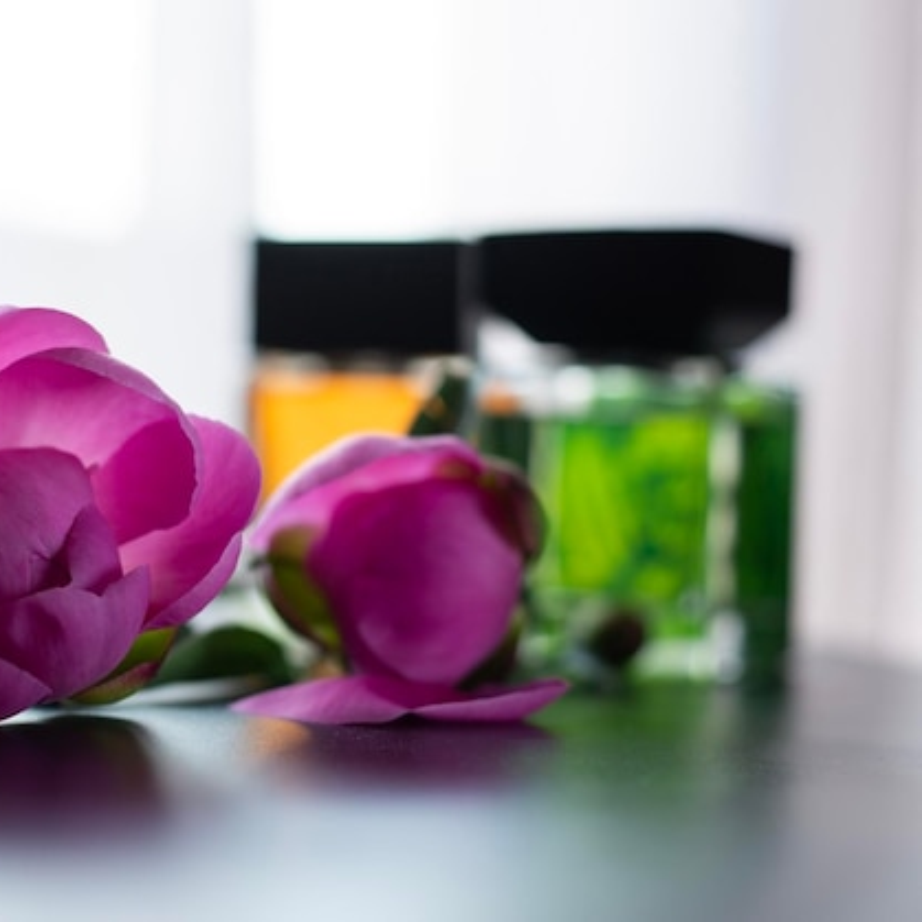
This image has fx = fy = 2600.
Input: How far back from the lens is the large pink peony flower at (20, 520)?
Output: 0.397 m
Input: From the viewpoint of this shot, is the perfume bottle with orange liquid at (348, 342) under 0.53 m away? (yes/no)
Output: no
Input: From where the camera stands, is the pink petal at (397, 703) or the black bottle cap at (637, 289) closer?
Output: the pink petal
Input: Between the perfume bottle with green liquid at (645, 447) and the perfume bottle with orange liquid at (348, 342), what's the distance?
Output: 0.080 m
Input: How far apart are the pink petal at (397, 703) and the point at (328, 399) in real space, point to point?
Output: 0.237 m
